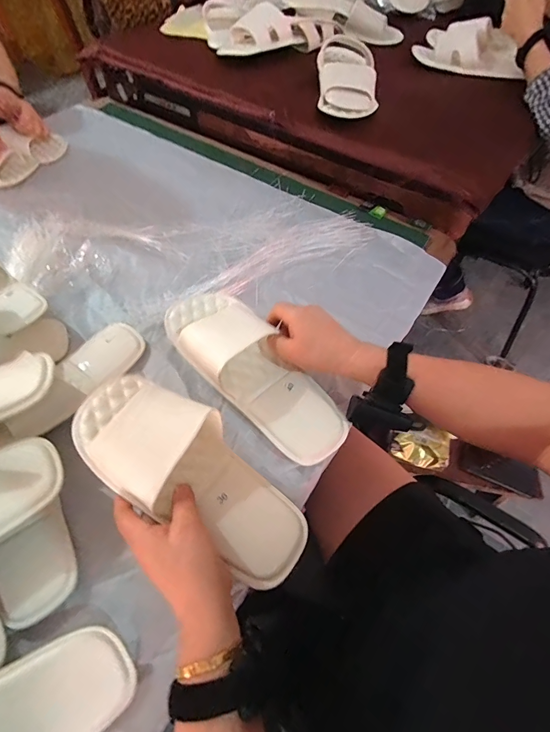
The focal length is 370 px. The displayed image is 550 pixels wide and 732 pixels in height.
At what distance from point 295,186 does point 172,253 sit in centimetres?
30.5

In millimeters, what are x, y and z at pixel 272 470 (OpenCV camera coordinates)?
(-3, 127, 449)

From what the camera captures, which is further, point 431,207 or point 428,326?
point 428,326

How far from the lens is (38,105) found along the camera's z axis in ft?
7.025

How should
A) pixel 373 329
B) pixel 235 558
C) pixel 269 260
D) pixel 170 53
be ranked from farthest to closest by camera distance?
1. pixel 170 53
2. pixel 269 260
3. pixel 373 329
4. pixel 235 558

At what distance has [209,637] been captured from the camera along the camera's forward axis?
0.275 metres

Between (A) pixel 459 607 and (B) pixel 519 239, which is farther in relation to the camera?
(B) pixel 519 239

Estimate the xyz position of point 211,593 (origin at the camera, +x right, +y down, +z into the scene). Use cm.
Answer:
(-5.1, 18.1, 29.3)

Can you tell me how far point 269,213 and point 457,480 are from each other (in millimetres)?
683

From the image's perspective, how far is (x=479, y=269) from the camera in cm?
163.6

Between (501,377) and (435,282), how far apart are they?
0.296 m

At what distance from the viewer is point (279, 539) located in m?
0.359

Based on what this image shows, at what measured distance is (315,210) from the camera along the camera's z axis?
2.323 feet

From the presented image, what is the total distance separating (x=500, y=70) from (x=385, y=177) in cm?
44.4

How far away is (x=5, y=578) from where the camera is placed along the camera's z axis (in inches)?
14.56

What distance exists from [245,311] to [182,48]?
84.3 cm

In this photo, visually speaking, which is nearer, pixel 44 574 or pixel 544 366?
pixel 44 574

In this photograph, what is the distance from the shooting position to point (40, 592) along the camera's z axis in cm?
35.8

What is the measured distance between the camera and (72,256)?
58.4cm

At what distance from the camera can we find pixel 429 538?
0.443 m

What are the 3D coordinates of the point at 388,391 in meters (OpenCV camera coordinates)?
(0.123, 0.028, 0.398)

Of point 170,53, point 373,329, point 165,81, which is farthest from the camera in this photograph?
point 170,53

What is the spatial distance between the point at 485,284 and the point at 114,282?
64.86 inches
